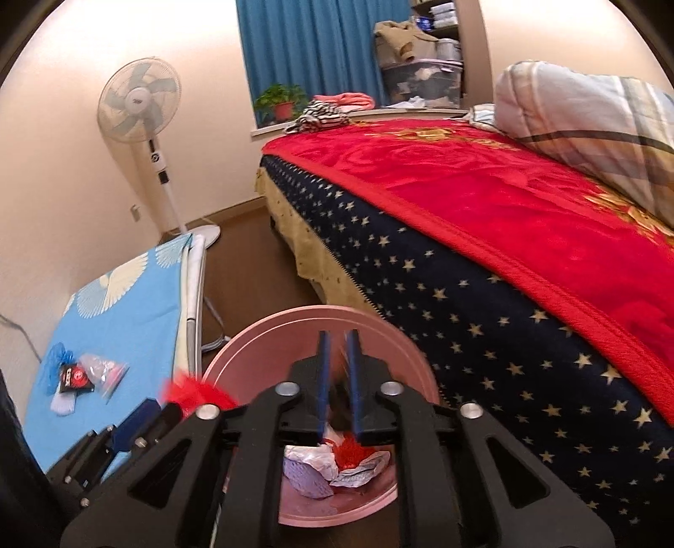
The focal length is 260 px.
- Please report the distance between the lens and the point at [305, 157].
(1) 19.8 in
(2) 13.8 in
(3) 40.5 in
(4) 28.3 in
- 1
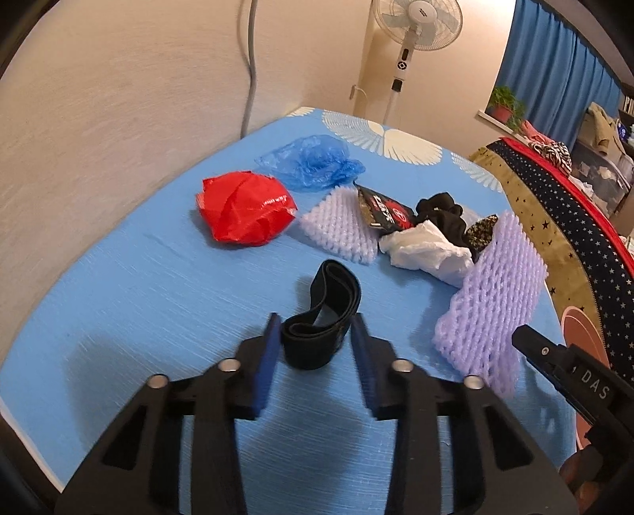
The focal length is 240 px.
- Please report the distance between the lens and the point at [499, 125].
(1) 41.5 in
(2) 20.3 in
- 1
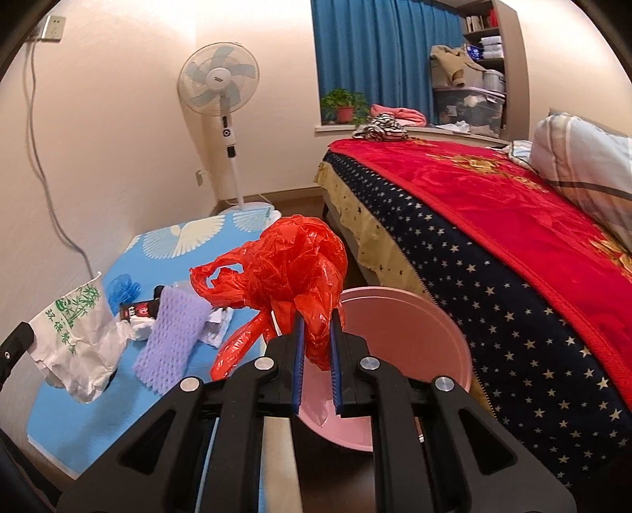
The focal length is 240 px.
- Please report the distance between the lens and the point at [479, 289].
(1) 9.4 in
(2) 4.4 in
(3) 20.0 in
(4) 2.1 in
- 1
